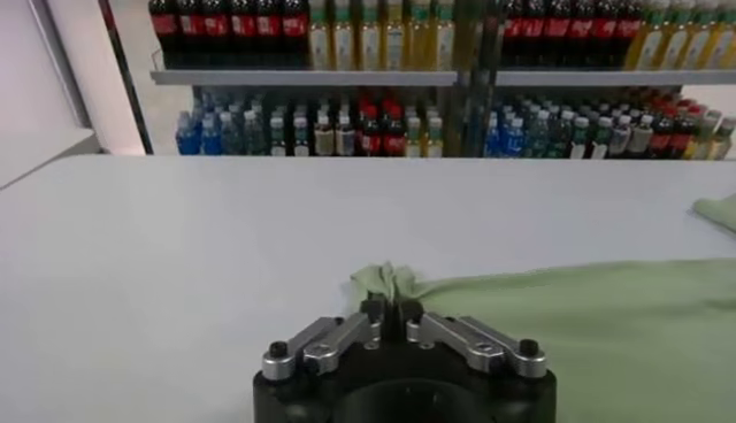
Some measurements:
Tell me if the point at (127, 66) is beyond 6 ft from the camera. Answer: No
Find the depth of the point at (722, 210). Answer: 0.9 ft
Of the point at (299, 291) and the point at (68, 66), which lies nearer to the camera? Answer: The point at (299, 291)
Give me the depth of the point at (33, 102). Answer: 5.6 ft
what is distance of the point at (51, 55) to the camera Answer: 5.4 ft
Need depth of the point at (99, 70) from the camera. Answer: 5.7 ft
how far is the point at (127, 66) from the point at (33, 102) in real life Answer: 3.8 ft
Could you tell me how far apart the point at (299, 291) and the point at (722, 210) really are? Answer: 1.0 ft
